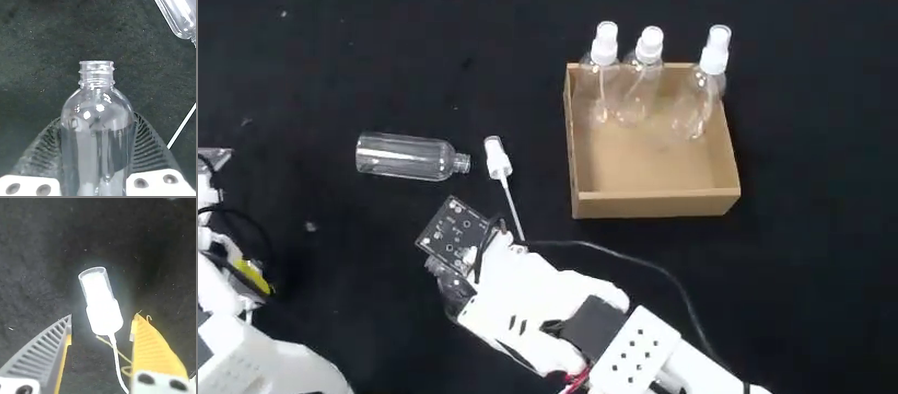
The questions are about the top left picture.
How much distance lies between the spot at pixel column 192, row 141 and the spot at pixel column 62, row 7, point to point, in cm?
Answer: About 20.4 cm
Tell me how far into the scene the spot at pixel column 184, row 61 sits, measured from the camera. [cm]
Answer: About 20.4 cm
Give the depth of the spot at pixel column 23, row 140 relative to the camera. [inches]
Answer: About 7.5 in
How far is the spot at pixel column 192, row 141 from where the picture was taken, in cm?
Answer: About 18.9 cm
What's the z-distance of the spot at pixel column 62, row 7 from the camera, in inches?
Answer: About 8.4 in
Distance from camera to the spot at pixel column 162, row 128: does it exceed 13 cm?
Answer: Yes
